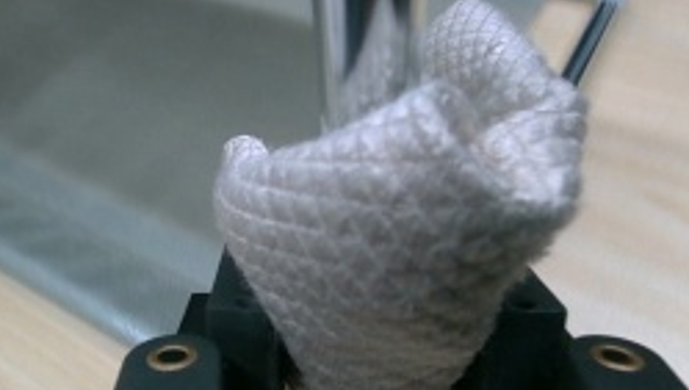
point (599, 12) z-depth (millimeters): 300
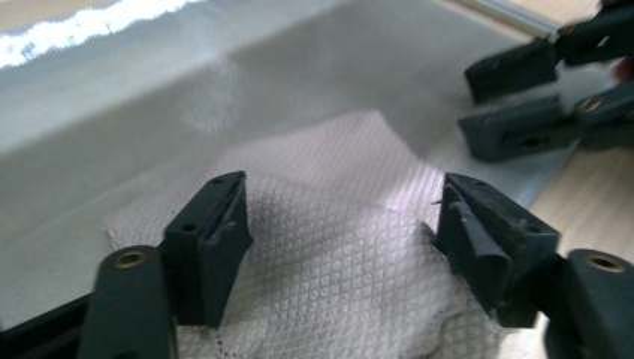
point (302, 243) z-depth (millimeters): 97
